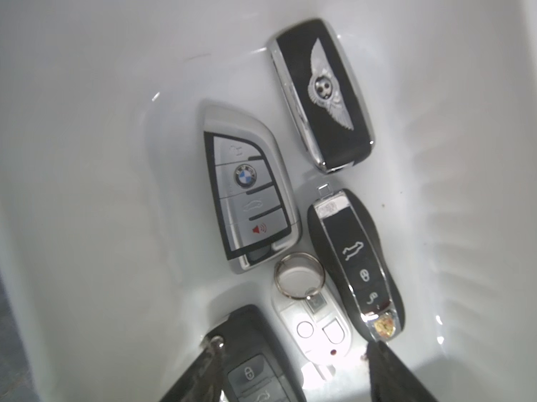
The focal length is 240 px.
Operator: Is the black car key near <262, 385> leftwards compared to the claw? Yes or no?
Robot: Yes.
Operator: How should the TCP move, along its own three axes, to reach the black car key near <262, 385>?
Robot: Left: 16 mm, down: 37 mm, forward: 9 mm.
